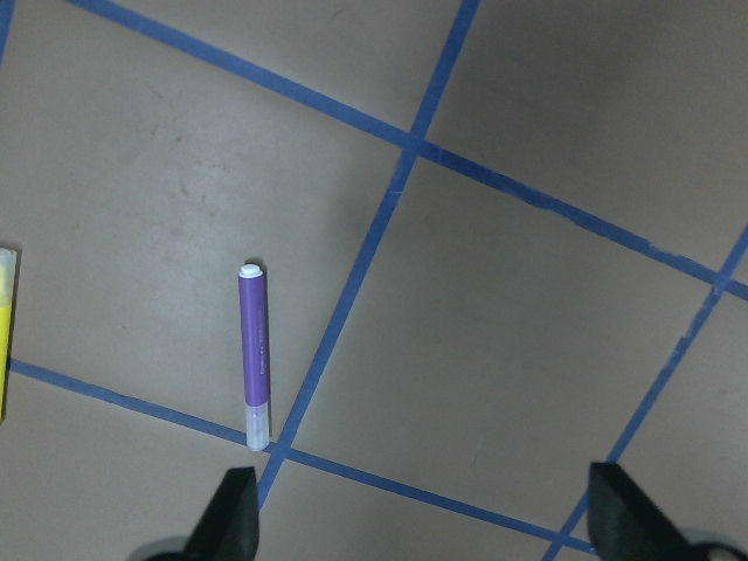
the purple pen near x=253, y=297 horizontal side vs hand = left
wrist frame vert delta from the gripper axis to the purple pen (cm) = up 2.6
